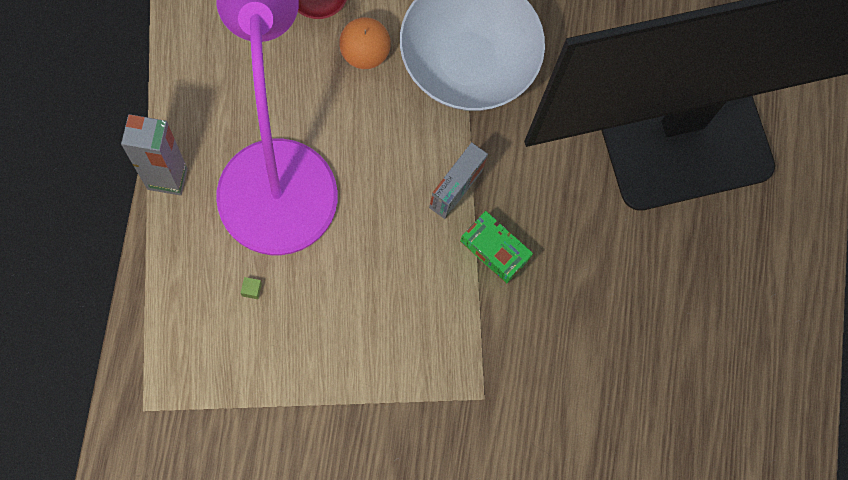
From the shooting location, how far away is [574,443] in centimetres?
154.7

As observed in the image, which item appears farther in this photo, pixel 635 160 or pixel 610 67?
pixel 635 160

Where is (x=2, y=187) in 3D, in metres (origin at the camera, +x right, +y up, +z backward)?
(-0.792, 0.099, -2.257)

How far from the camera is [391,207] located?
1611mm

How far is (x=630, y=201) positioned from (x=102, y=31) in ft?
3.98

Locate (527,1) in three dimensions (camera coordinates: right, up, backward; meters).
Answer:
(0.140, 0.324, -1.630)

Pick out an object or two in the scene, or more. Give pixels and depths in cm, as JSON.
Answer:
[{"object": "bowl", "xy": [472, 50], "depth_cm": 167.0}, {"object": "box", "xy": [458, 180], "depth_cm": 154.8}]

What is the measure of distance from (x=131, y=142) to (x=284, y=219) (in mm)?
245

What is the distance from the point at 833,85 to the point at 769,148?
14.3 centimetres

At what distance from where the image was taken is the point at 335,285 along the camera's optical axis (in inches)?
62.19

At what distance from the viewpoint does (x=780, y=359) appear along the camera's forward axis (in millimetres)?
1589

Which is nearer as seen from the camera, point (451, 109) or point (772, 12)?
point (772, 12)

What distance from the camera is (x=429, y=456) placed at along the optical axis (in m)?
1.53

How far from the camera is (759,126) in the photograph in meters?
1.66

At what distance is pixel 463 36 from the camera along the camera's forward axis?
1675 mm

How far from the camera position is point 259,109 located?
53.98 inches

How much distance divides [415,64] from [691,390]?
570 millimetres

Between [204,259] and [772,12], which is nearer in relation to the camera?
[772,12]
